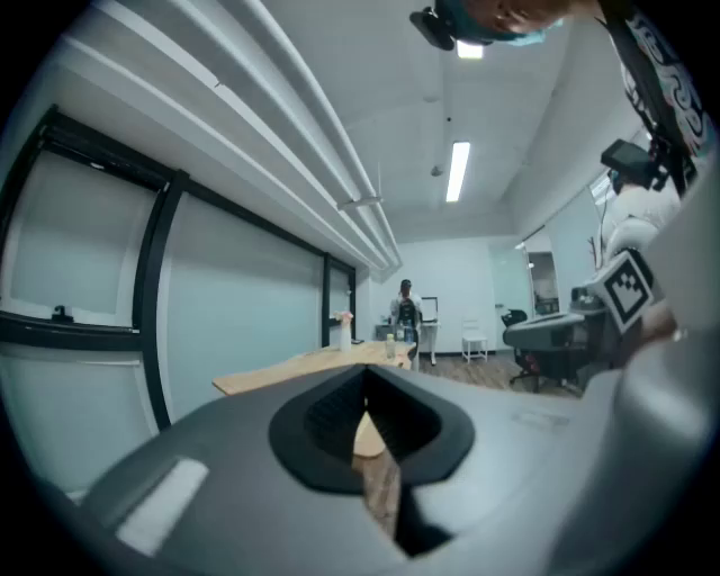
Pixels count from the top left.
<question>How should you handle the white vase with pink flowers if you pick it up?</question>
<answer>Grip it gently and keep it upright.</answer>
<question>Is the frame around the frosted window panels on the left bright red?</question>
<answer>No, the frame is black.</answer>
<question>Which is further into the scene, pixel <221, 260> or pixel <395, 191>? Answer in a sentence.</question>
<answer>I'd go with pixel <395, 191>.</answer>
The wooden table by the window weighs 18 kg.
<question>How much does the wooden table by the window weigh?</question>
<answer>The wooden table by the window weighs 18 kg.</answer>
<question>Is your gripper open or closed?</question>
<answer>It looks closed, or nearly so.</answer>
<question>What distance separates the table seen at <305, 367> from the camera (metres)? Tell me briefly.</question>
<answer>Roughly 0.93 m.</answer>
<question>Say which is nearer to the lens: pixel <321, 212> or pixel <425, 359>. Answer in a sentence.</question>
<answer>Pixel <321, 212> sits closer.</answer>
